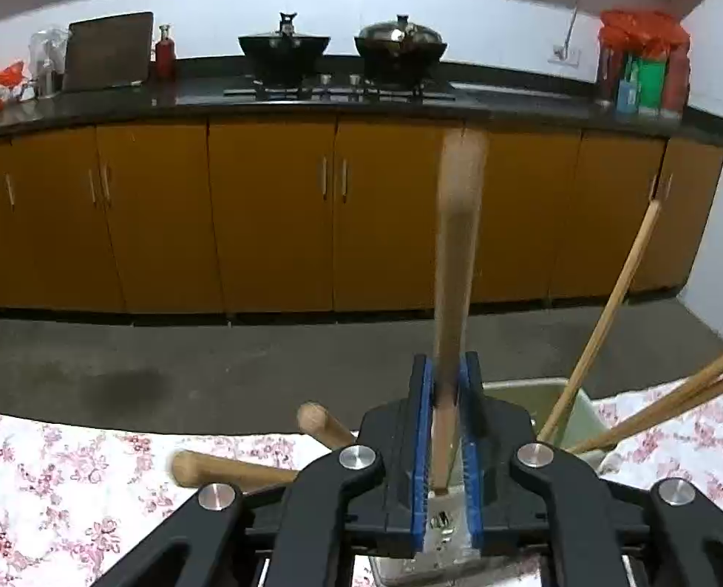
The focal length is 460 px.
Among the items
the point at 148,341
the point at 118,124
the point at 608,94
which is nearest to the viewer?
the point at 118,124

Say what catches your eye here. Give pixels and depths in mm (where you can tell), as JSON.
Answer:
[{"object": "holder", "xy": [543, 394], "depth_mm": 257}, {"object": "wooden handle", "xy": [458, 276]}, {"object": "floral-cloth bench", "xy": [41, 512]}]

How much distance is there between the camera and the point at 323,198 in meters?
1.355

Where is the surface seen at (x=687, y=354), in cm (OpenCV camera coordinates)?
(122.3, 26.6, 140.7)

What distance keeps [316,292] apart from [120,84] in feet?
3.837

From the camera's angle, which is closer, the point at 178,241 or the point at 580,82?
the point at 178,241

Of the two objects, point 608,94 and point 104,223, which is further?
point 608,94

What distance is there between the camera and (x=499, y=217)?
1437 millimetres

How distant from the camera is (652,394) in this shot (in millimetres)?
434

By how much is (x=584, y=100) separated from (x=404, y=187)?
39.94 inches

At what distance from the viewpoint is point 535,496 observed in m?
0.070

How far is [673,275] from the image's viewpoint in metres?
1.656

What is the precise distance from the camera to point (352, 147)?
127.5 centimetres

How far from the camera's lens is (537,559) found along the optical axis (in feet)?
0.938

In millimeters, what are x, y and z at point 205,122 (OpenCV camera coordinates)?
(-466, -473, 1194)

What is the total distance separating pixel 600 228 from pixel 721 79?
0.917m

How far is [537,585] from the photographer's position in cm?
26.8

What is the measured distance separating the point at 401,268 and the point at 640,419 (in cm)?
134.1
